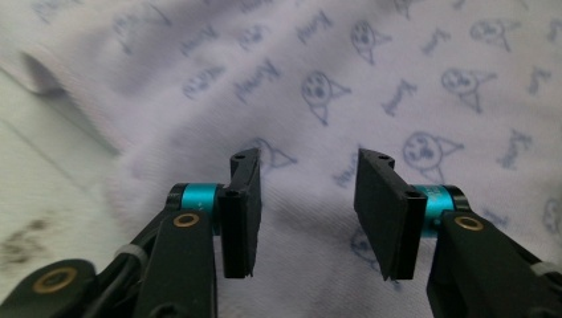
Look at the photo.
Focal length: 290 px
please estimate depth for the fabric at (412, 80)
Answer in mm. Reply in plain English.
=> The camera is 159 mm from the fabric at (412, 80).
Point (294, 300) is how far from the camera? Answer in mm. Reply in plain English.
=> Close to 104 mm.
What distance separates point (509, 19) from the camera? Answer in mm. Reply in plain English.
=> It's roughly 185 mm from the lens.
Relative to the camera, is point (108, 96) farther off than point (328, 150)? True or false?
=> true
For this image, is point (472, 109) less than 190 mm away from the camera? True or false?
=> true
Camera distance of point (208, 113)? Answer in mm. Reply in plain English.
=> Close to 128 mm.
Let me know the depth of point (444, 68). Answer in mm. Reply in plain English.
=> Maybe 163 mm.
